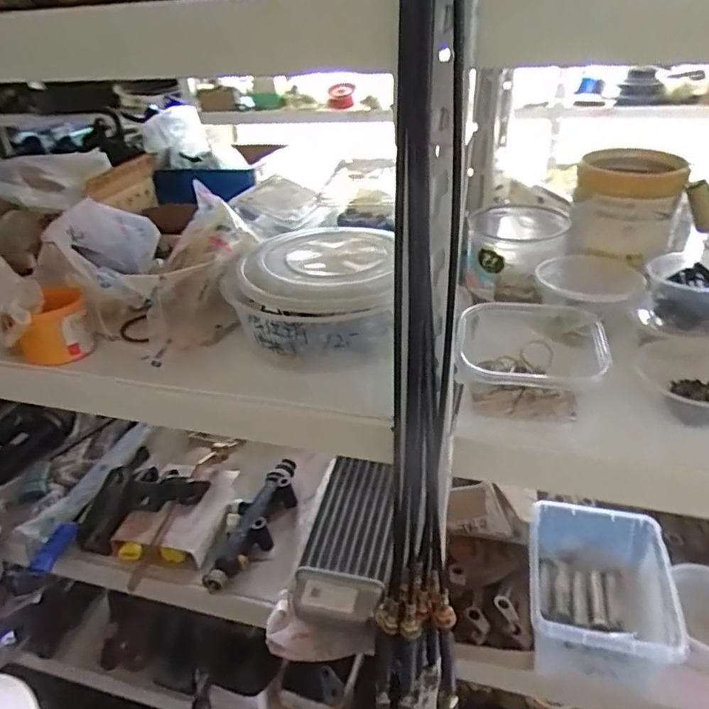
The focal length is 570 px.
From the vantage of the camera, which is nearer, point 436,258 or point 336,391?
point 436,258

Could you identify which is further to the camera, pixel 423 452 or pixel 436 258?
pixel 423 452

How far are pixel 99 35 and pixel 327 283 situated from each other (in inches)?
11.66

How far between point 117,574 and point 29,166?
59.5cm

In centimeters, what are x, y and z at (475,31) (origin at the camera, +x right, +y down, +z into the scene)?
(7.5, -20.0, 35.2)

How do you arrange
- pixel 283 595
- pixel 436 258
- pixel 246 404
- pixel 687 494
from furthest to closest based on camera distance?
pixel 283 595 > pixel 246 404 > pixel 687 494 > pixel 436 258

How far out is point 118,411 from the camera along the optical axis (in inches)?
25.75

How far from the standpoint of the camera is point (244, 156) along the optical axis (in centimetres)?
118.7

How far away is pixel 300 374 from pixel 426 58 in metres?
0.366

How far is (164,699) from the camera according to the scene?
1039 mm

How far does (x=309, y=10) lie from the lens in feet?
1.422

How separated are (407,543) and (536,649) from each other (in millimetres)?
228

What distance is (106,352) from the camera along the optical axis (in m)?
0.661

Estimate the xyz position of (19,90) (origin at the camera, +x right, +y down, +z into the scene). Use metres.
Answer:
(-1.008, -0.794, 1.712)

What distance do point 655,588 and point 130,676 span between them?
92.1 cm

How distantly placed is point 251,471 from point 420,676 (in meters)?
0.447

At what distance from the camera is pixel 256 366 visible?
2.136ft

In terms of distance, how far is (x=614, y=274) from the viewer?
702mm

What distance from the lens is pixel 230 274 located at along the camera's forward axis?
654 mm

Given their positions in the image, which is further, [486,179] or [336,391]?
[486,179]

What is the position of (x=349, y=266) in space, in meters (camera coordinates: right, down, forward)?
(-0.005, -0.102, 0.659)

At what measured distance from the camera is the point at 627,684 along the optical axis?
0.649 metres

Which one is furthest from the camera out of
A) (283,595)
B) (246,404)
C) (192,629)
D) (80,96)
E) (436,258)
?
(80,96)
